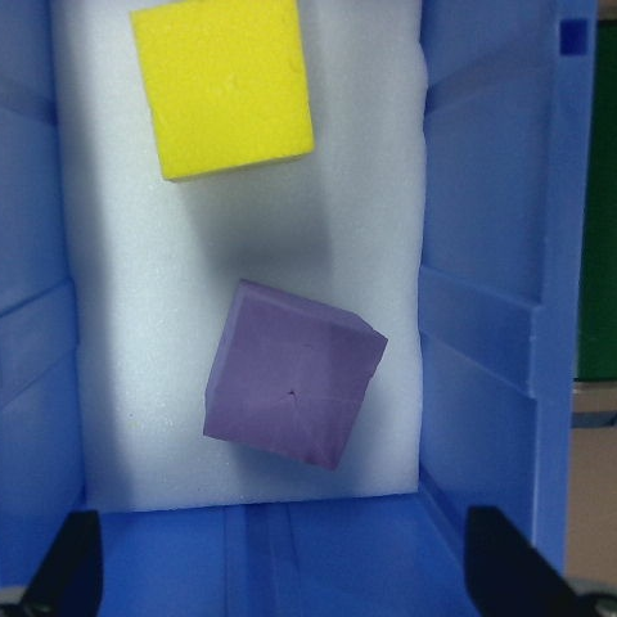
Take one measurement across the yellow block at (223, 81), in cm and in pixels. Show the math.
True span ≈ 5.9 cm
Edge pixels: (146, 97), (304, 66)
Span in pixels = √((304 - 146)² + (97 - 66)²) = 161 px
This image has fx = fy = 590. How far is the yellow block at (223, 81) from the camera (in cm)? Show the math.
Distance from the camera = focal length × true span / span in pixels = 590 × 5.9 / 161 = 21.6 cm
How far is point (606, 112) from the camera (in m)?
0.24
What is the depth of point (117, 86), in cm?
27.6
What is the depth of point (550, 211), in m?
0.18
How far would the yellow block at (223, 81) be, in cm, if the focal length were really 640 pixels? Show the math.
Distance from the camera = focal length × true span / span in pixels = 640 × 5.9 / 161 = 23.5 cm
